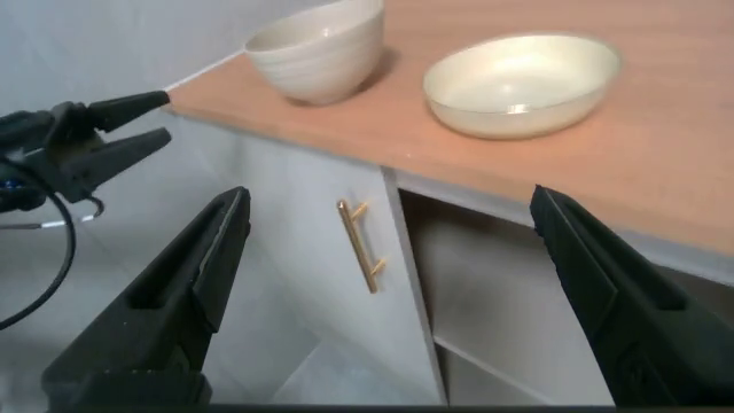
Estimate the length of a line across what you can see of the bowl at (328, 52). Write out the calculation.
Real size ≈ 12.2 cm
Edge pixels: (259, 71), (382, 39)
Size in pixels = √((382 − 259)² + (71 − 39)²) = 127 px
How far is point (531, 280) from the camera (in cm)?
58.6
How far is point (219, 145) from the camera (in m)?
0.546
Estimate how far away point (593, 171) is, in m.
0.221
